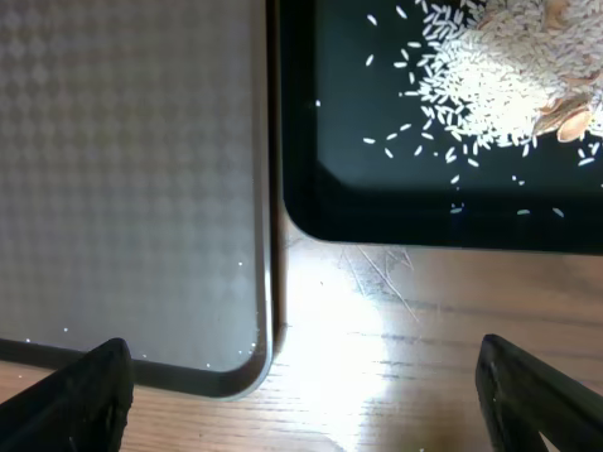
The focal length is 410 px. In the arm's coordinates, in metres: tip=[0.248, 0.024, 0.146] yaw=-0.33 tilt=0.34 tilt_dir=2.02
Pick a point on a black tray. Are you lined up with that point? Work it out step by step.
Black tray: at (363, 197)
Spot straight below the gripper: (353, 249)
Error right in the image: about 0.001 m
Error up in the image: about 0.022 m
Image right, in the arm's axes = (cos(yaw), sin(yaw)) = (cos(-0.33), sin(-0.33)) = (0.946, -0.324)
Image up, in the arm's axes = (-sin(yaw), cos(yaw)) = (0.324, 0.946)
Move = error right * image right + error up * image up = 0.001 * (0.946, -0.324) + 0.022 * (0.324, 0.946) = (0.008, 0.020) m
Goal = tip + move = (0.248, 0.024) + (0.008, 0.020) = (0.256, 0.044) m
Distance to move = sqrt(0.008^2 + 0.020^2) = 0.022 m
Lined up (within 0.02 m)? 0.022 >= 0.02, so no
